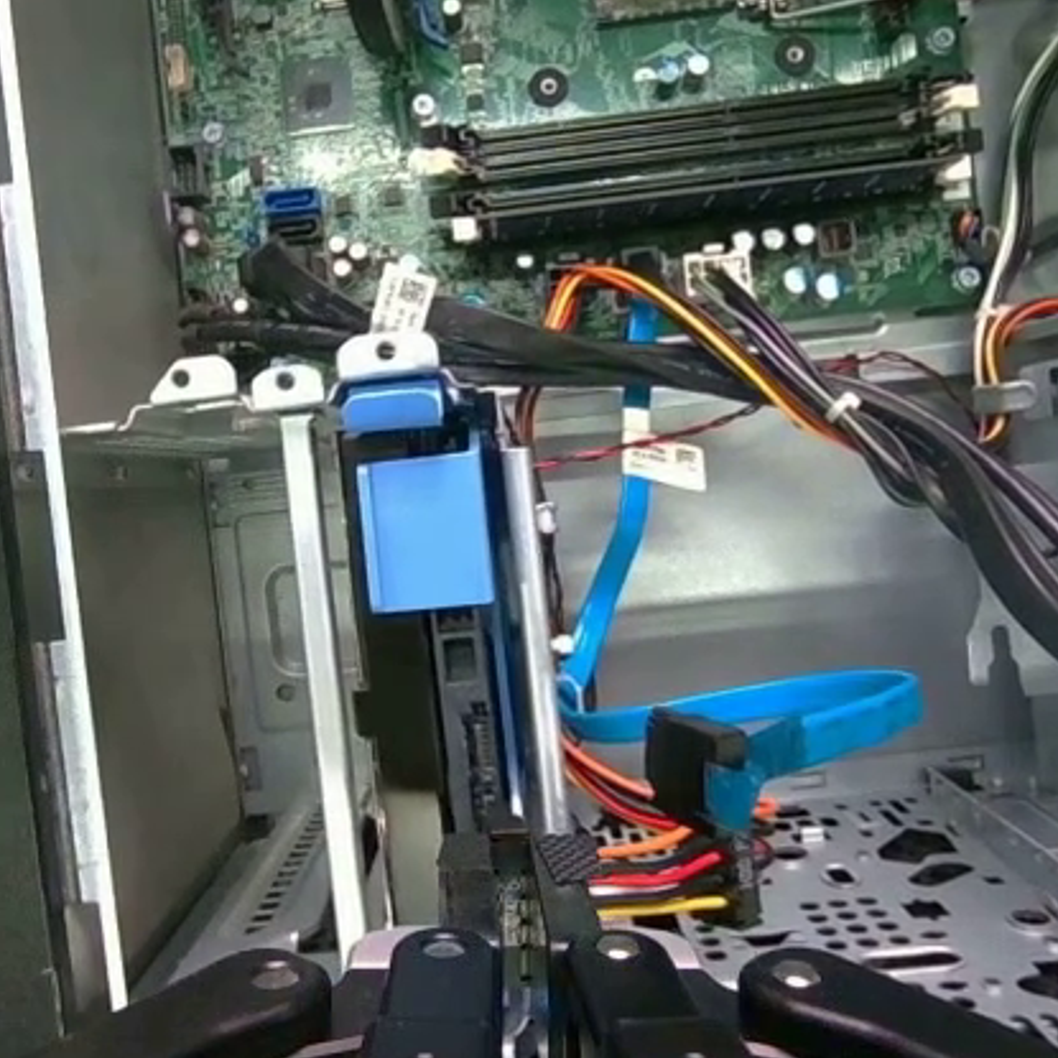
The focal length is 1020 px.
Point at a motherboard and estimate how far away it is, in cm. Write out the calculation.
Location: (490, 75)
Opposite edges: (164, 94), (972, 94)
Size in pixels = 972 - 164 = 808 px
Physical size: about 24.1 cm
Depth = focal length * physical size / size in pixels = 1020 * 24.1 / 808 = 30.4 cm
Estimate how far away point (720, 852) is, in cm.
17.7
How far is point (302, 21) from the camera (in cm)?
31.5
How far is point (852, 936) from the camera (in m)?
0.23
